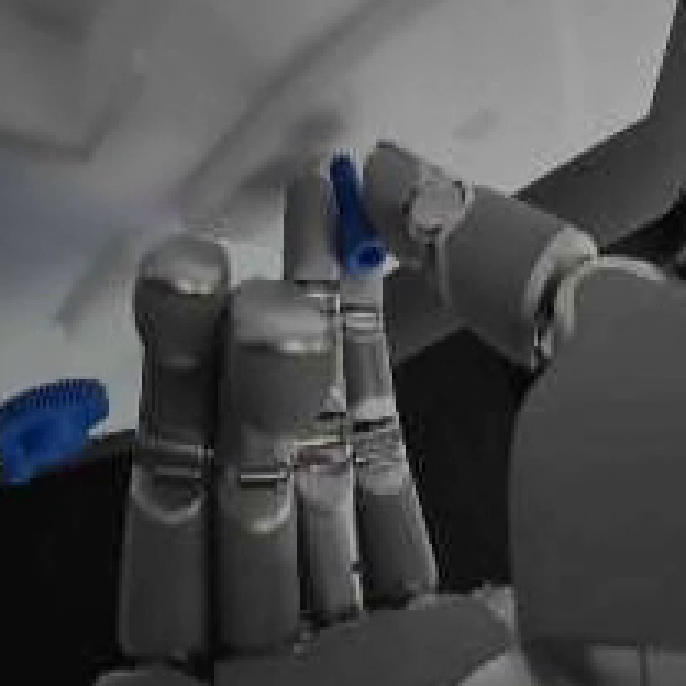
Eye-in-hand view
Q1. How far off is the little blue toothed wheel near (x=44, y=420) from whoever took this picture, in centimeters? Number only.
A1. 19.6

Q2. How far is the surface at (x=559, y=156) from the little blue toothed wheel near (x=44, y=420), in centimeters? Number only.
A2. 27.7

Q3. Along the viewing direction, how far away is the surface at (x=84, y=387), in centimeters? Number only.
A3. 20.6

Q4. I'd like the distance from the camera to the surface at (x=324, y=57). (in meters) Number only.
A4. 0.095

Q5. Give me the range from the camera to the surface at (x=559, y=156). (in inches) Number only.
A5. 7.9

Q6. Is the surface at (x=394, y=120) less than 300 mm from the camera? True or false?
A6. true

